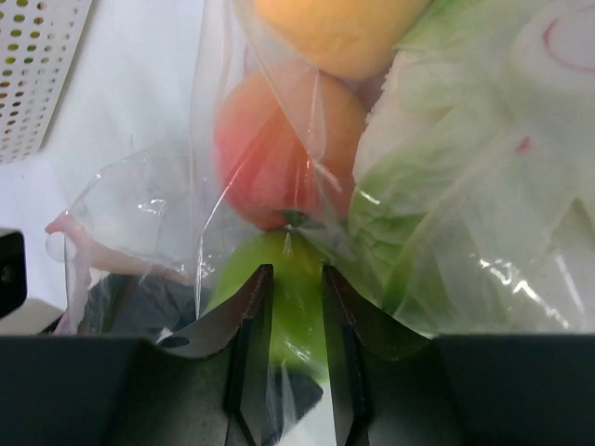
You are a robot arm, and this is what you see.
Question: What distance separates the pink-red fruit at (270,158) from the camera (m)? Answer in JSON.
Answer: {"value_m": 0.161}

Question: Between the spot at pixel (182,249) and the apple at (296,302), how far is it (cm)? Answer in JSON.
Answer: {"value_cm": 16.4}

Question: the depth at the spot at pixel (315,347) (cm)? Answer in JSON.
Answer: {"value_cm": 14.2}

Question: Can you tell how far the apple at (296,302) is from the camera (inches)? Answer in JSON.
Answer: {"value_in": 5.8}

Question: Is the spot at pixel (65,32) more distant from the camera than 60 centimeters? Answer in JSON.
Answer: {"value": false}

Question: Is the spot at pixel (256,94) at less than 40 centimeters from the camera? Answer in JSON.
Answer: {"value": true}

